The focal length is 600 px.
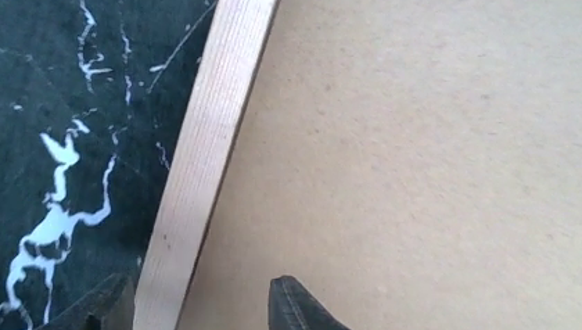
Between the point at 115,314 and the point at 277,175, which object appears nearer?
the point at 115,314

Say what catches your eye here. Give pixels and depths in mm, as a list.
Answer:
- pale rail (222, 115): 169 mm

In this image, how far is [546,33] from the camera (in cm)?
17.8

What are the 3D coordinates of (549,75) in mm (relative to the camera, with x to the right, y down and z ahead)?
(72, -25, 181)

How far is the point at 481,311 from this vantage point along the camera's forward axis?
7.67 inches

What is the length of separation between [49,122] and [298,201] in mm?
83

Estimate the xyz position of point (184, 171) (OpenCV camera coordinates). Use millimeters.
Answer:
(-31, 2, 172)

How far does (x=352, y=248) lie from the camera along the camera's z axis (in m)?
0.189

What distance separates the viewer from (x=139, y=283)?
0.179m

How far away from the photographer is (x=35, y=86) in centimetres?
18.3

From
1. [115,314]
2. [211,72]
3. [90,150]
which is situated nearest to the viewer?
[115,314]

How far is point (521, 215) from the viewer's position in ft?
0.620

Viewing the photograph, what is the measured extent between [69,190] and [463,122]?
124mm

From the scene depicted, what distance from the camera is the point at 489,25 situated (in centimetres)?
17.7

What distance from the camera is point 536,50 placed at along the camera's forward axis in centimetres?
17.9

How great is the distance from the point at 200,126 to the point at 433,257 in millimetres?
83

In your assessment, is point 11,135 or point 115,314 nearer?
point 115,314

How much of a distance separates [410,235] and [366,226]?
0.014 meters
